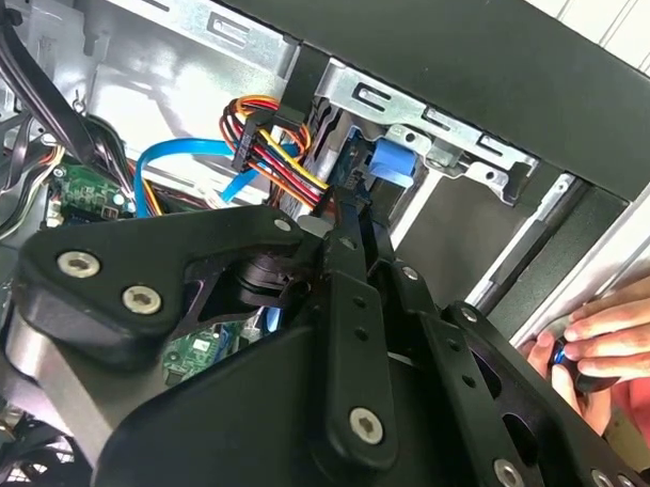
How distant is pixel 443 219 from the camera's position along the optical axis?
0.262 metres

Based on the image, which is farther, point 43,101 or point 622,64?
point 43,101

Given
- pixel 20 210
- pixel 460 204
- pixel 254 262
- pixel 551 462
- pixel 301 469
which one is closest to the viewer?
pixel 301 469

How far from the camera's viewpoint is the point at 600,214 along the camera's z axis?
155mm

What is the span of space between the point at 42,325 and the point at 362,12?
0.109m

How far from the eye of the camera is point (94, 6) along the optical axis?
214 millimetres

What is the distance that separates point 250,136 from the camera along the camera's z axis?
157mm

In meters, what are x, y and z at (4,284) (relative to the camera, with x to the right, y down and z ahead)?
(-0.235, 0.030, 0.306)

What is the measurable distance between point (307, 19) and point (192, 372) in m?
0.364

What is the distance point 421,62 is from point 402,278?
0.064 m

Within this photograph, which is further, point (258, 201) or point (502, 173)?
point (258, 201)

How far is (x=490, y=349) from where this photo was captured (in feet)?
0.350

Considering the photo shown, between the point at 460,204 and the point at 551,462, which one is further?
the point at 460,204

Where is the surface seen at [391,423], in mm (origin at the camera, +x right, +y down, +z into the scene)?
(10, 28, 66)

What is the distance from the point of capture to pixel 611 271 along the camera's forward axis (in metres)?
0.398

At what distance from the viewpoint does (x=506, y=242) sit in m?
0.172

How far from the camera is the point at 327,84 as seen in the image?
0.132 m

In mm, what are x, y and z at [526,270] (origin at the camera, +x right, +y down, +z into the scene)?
(80, 11, 167)

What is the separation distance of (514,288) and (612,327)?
27.3cm

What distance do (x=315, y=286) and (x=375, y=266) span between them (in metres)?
0.035

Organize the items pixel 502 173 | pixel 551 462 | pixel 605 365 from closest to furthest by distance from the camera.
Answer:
pixel 551 462 → pixel 502 173 → pixel 605 365

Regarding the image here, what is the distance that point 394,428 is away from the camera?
0.066 m

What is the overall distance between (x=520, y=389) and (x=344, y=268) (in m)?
0.050
